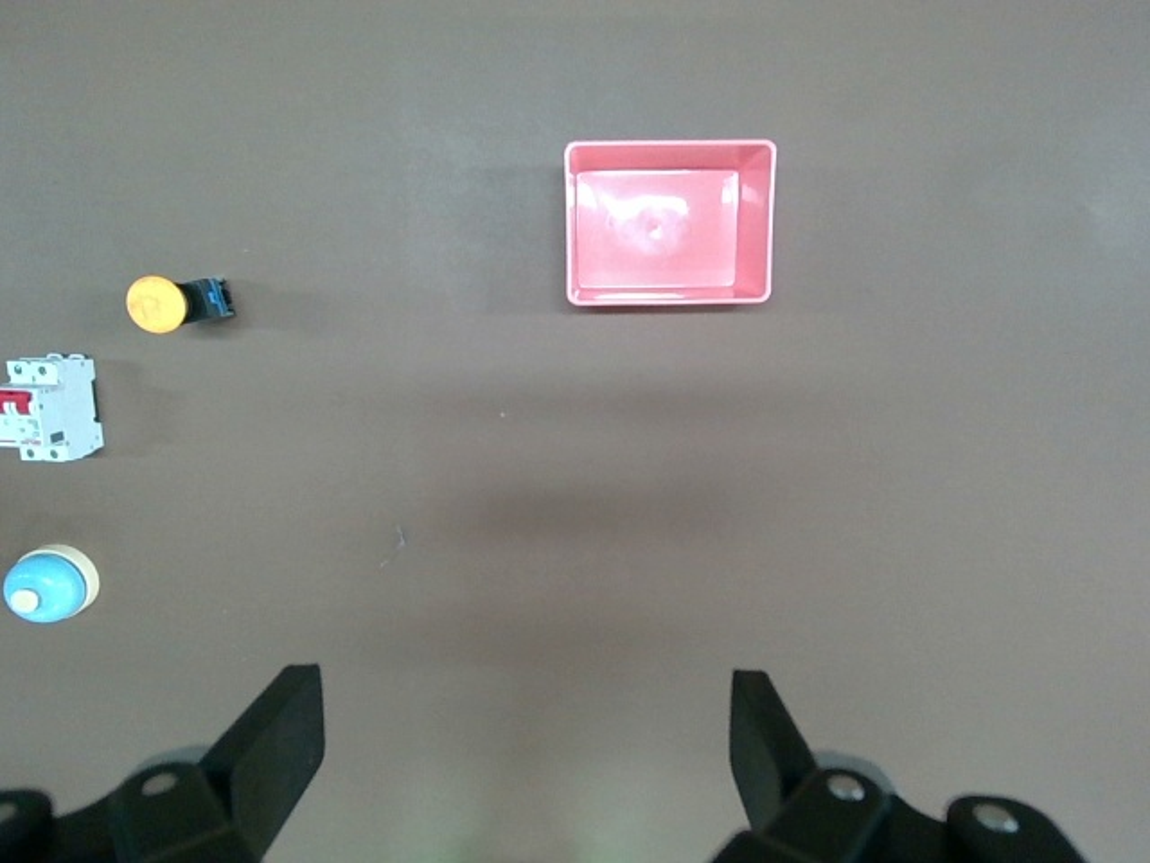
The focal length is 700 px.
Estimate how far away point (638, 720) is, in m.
0.642
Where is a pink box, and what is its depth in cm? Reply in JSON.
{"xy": [669, 216], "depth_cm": 54.5}
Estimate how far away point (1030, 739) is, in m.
0.657
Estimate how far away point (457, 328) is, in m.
0.562
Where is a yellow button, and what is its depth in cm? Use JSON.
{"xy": [157, 304], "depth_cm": 47.7}
